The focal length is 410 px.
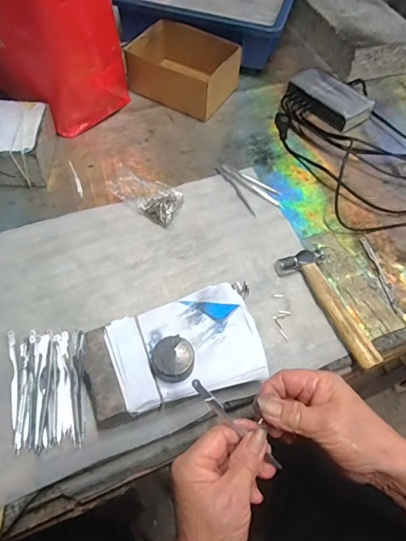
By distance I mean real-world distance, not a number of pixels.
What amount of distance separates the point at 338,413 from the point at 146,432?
179mm

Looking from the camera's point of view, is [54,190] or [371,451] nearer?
[371,451]

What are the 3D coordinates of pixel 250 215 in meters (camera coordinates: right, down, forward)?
(0.063, -0.073, 0.541)

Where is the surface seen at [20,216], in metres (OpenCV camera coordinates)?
(-0.231, -0.069, 0.521)

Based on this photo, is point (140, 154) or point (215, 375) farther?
point (140, 154)

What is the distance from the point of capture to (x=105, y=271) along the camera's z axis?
0.488 m

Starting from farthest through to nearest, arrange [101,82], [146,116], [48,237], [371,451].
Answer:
[146,116], [101,82], [48,237], [371,451]

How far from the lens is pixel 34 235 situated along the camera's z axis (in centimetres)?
50.5

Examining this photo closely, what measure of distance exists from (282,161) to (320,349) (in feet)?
0.950

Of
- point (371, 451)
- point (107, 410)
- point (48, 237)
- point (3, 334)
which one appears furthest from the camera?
point (48, 237)

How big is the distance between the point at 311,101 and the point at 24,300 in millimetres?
506

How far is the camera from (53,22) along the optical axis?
47.6 cm

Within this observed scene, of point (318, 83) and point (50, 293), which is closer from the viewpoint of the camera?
point (50, 293)

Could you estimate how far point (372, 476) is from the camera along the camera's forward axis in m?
0.299

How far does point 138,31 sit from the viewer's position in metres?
0.679

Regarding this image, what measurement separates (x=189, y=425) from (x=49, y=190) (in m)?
0.356

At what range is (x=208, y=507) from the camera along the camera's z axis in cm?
27.9

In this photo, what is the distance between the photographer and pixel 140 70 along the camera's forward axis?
621mm

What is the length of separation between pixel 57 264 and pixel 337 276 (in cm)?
33.7

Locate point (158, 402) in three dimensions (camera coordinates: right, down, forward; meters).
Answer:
(-0.040, 0.119, 0.371)

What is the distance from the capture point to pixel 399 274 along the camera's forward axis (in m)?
0.501

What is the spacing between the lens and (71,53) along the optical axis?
1.713 ft

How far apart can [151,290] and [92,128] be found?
0.976ft
